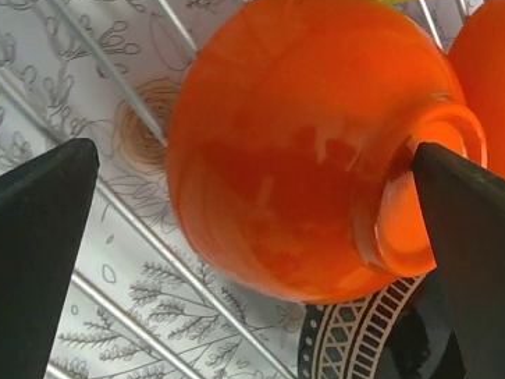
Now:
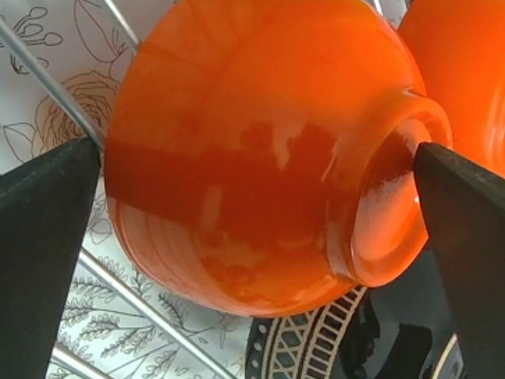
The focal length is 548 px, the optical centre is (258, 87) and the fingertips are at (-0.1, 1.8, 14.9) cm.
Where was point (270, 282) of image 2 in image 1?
[314, 269]
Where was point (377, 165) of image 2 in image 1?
[400, 158]
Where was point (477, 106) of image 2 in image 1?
out of view
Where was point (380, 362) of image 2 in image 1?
[431, 369]
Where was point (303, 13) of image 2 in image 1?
[341, 24]
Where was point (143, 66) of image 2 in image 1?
[201, 71]
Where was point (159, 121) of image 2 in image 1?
[210, 120]
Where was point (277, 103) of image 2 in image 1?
[313, 104]
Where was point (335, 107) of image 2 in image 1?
[365, 109]
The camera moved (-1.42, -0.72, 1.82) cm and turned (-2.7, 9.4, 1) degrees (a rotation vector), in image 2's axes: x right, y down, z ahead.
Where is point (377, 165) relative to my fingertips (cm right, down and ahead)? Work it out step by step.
In image 1: (400, 158)
Lens distortion: small
Without the rotation = (400, 158) rotated by (2.7, -9.4, -1) degrees = (308, 129)
Disparity in x = 308 - 377 = -69 px
Pixels from centre = 308 - 258 = 50 px
Depth = (focal length * move right - pixels from centre * move ahead) / disparity = (548 * (-1.42) - 50 * 1.82) / (-69) = (-778.16 - 91) / (-69) = -869.16 / (-69) = 12.6 cm
Right of the camera = (x - centre x) * depth / focal length = (377 - 258) * 12.6 / 548 = 2.7 cm
Down from the camera = (y - centre y) * depth / focal length = (165 - 87) * 12.6 / 548 = 1.8 cm
Offset = (right, down, depth) - fingertips = (2.7, 1.8, 12.6) - (-0.1, 1.8, 14.9) = (2.8, 0.0, -2.3) cm
Between the fingers? maybe
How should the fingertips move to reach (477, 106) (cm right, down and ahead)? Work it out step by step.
In image 1: out of view, so can't triangulate
Estimated depth: about 22.1 cm
Right of the camera = (x - centre x) * depth / focal length = (477 - 258) * 22.1 / 548 = 8.8 cm
Down from the camera = (y - centre y) * depth / focal length = (106 - 87) * 22.1 / 548 = 0.8 cm
Offset = (right, down, depth) - fingertips = (8.8, 0.8, 22.1) - (-0.1, 1.8, 14.9) = (8.9, -1.0, 7.2) cm
Between the fingers? no
